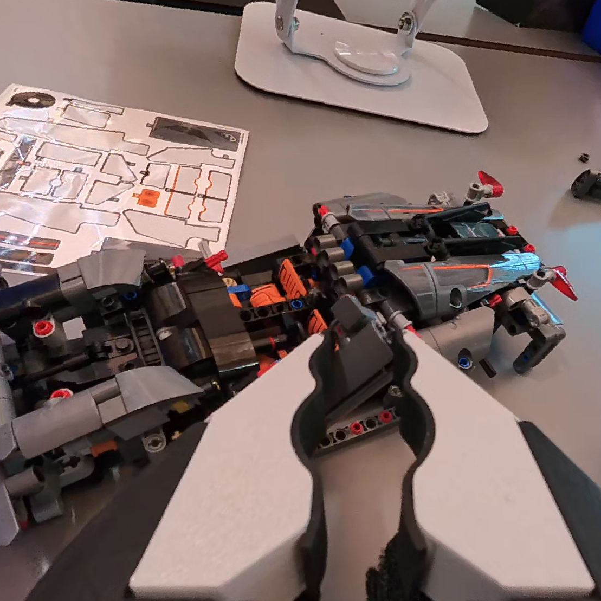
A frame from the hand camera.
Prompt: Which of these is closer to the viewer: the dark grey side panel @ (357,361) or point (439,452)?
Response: point (439,452)

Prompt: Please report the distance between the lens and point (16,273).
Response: around 24.2 centimetres

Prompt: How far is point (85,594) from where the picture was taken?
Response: around 6.0 centimetres

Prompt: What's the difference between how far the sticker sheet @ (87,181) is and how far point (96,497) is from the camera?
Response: around 12.4 centimetres

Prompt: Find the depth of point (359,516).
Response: around 17.2 centimetres

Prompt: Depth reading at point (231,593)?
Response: around 5.8 centimetres

